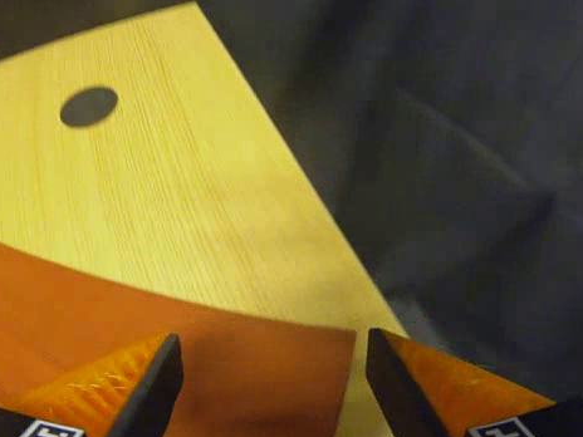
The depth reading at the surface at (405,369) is 0.118 m.
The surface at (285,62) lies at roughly 0.545 m from the camera.
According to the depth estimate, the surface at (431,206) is 0.640 m from the camera.
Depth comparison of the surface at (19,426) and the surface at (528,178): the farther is the surface at (528,178).
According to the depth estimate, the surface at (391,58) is 0.541 m from the camera.
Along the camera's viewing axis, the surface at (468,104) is 0.488 m out.
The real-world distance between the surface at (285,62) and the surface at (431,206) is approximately 0.350 m.
